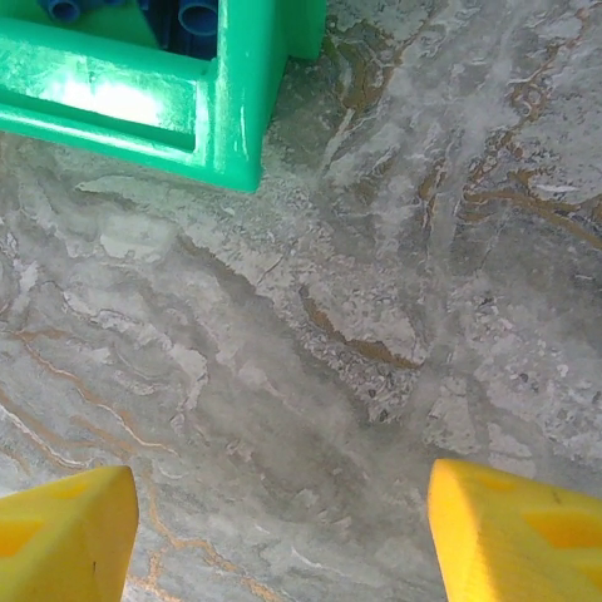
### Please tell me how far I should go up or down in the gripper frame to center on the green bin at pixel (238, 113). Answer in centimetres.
Up 6.3 cm.

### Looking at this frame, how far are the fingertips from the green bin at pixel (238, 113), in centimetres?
Around 8.0 cm.

